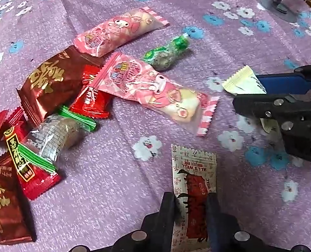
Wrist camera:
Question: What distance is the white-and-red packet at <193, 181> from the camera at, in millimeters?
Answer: Approximately 121 mm.

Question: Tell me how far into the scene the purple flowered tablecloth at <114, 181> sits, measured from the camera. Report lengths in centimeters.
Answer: Approximately 13.1 cm.

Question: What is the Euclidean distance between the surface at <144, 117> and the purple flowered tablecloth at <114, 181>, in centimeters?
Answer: Approximately 5.4 cm.

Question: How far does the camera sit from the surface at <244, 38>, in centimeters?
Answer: Approximately 20.7 cm.

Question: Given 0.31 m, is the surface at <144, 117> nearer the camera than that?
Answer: Yes.

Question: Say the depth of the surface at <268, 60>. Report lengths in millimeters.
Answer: Approximately 196 mm.

